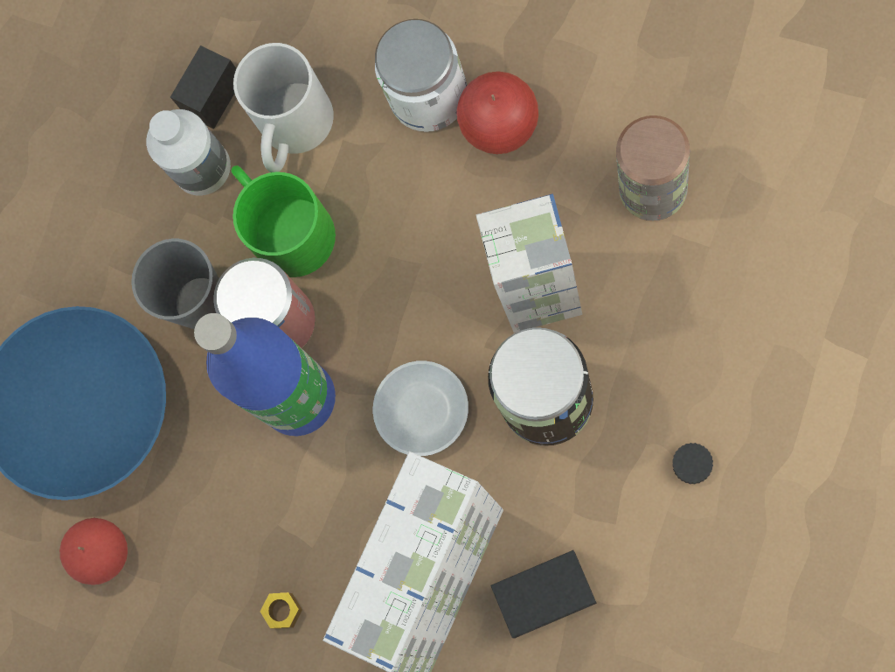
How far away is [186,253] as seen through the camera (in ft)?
4.953

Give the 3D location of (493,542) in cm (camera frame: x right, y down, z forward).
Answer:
(4.3, 19.4, 148.2)

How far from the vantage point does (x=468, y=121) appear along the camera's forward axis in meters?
1.509

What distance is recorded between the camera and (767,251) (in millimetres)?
1507

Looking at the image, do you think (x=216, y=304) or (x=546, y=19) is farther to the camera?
(x=546, y=19)

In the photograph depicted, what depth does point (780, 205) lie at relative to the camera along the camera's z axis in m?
1.515

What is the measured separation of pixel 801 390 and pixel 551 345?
0.871 ft

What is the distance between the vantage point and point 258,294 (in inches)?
57.03

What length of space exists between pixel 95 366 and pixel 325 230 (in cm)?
27.0

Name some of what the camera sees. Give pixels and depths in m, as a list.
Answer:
- nut [270,605]: 1.483 m
- box [530,262]: 1.336 m

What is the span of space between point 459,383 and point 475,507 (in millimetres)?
208

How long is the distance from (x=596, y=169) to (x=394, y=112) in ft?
0.680

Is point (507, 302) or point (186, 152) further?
point (186, 152)

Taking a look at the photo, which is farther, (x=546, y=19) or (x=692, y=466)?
(x=546, y=19)

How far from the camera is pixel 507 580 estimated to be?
1.447 meters

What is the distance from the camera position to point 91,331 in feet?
5.096

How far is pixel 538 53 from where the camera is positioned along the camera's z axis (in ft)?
5.183

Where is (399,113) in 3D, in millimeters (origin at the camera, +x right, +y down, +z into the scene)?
(-47, -218, 1541)
